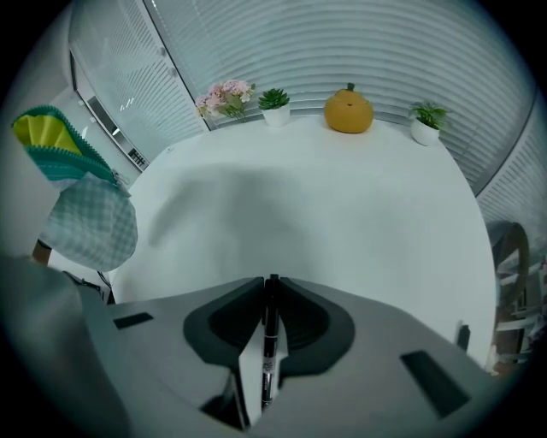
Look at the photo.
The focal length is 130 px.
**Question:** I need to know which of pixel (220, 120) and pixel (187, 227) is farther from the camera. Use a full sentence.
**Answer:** Of pixel (220, 120) and pixel (187, 227), the one with the larger depth is pixel (220, 120).

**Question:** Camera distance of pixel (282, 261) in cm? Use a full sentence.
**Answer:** The estimated depth of pixel (282, 261) from the camera is 11.9 centimeters.

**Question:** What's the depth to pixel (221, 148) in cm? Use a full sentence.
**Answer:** Pixel (221, 148) is at a depth of 29.3 centimeters.

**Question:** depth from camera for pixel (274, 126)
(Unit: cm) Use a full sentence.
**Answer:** The z-distance from the camera to pixel (274, 126) is 27.9 centimeters.

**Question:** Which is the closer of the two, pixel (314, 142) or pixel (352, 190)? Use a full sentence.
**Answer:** Comparing pixel (314, 142) and pixel (352, 190), the smaller distance from the camera belongs to pixel (352, 190).

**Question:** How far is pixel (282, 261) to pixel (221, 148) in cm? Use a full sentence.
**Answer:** Measured point to point, pixel (282, 261) and pixel (221, 148) are 31.3 centimeters apart.

